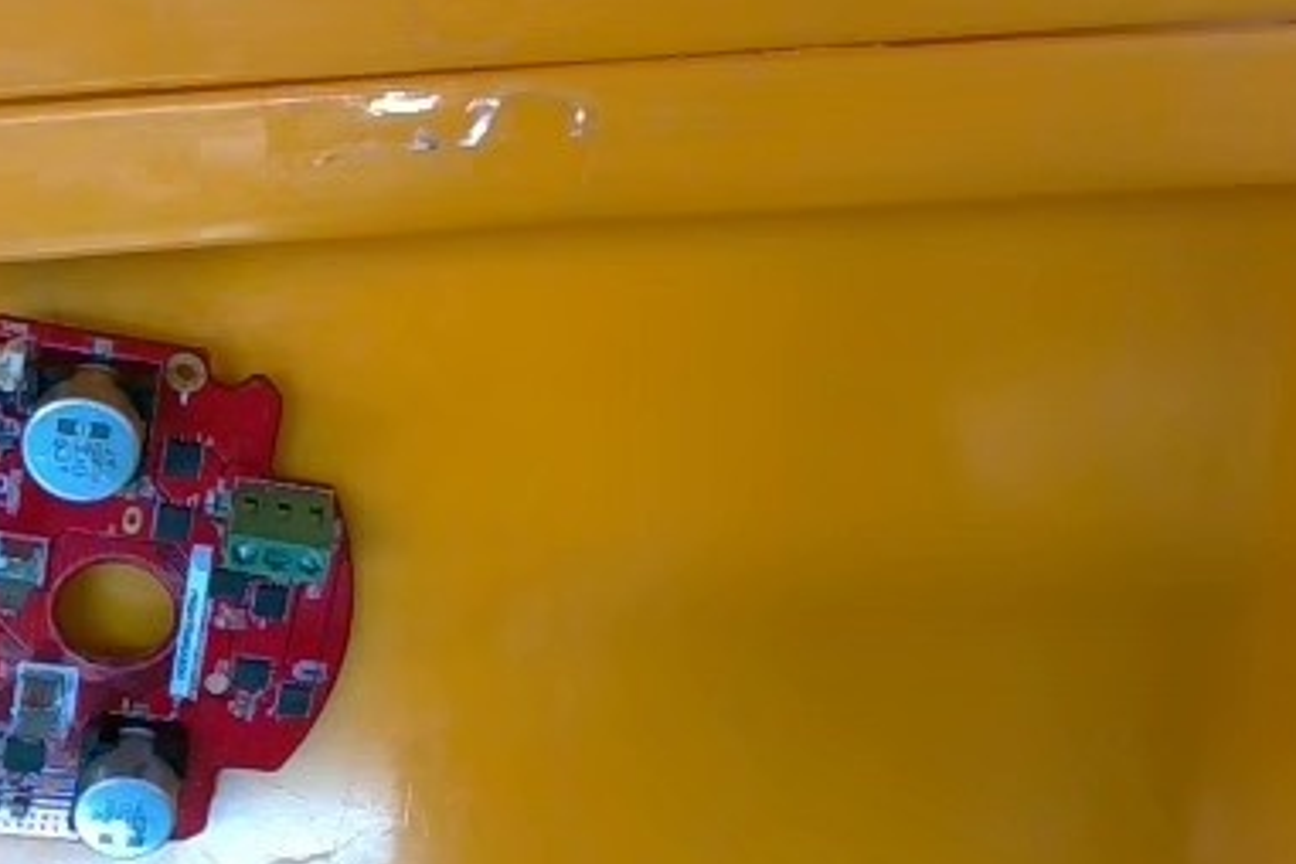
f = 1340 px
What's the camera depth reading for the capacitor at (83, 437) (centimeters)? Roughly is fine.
18 cm
